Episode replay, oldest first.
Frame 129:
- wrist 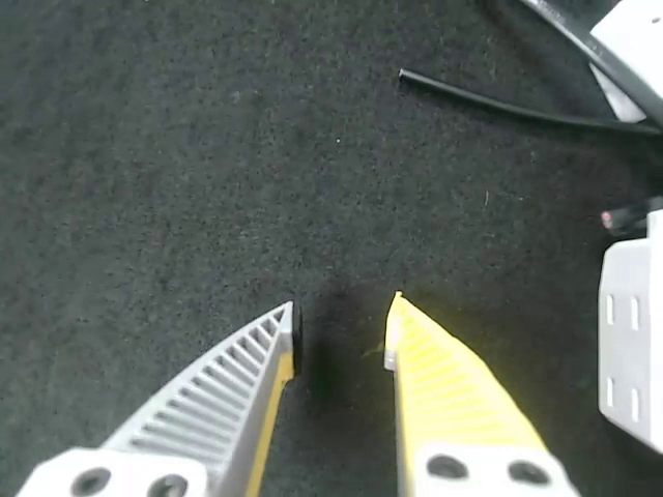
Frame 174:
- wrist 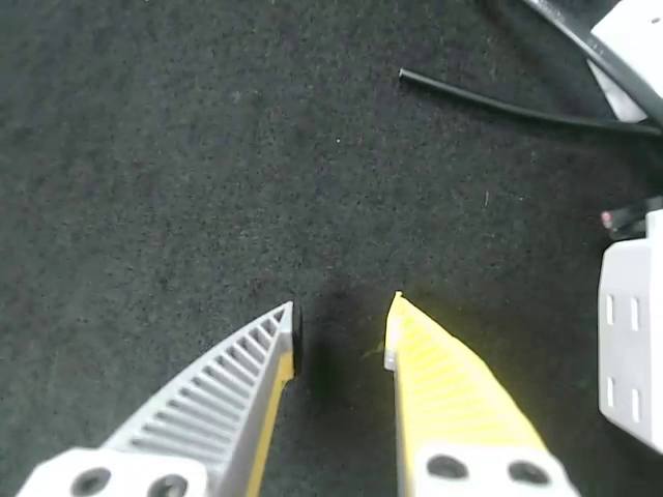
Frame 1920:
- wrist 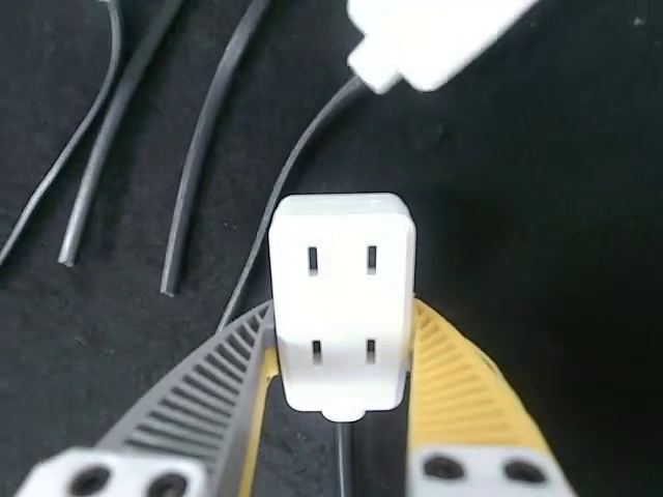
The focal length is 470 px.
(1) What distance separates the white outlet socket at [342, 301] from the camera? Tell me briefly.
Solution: Approximately 10.8 cm.
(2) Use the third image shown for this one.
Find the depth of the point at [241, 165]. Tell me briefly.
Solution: Around 13.5 cm.
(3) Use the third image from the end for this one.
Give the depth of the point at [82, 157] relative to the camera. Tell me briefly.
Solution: The depth is 14.3 cm.
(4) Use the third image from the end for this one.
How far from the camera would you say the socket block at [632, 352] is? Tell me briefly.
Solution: Around 11.4 cm.
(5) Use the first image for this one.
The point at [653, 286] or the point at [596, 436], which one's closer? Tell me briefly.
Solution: Should be the point at [653, 286].
